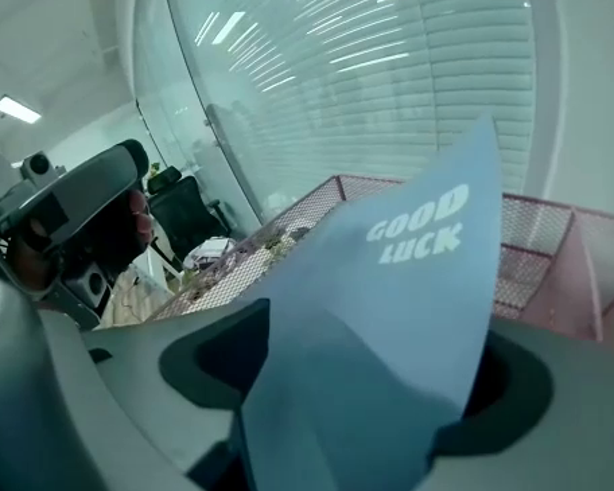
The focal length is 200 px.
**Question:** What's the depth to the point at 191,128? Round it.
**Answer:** 1.02 metres

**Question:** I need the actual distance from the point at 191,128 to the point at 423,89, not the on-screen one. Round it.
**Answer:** 1.25 metres

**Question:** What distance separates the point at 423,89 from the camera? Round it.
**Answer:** 0.23 metres

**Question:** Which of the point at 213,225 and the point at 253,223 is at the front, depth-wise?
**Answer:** The point at 253,223

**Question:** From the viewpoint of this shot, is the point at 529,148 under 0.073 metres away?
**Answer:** No

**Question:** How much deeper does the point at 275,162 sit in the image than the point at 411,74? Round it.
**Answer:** 0.46 metres

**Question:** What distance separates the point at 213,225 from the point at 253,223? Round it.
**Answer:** 0.80 metres

